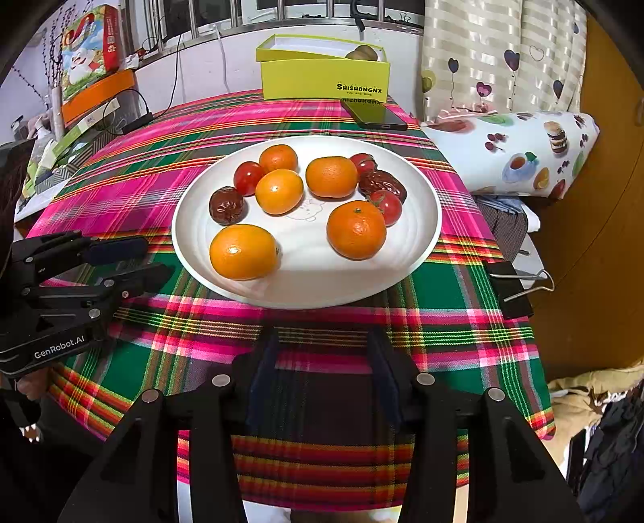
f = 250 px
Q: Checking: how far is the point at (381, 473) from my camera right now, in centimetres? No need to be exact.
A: Approx. 8 cm
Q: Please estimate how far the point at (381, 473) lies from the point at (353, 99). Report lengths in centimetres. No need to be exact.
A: Approx. 52 cm
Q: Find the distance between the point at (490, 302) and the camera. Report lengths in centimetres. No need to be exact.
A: Approx. 14 cm
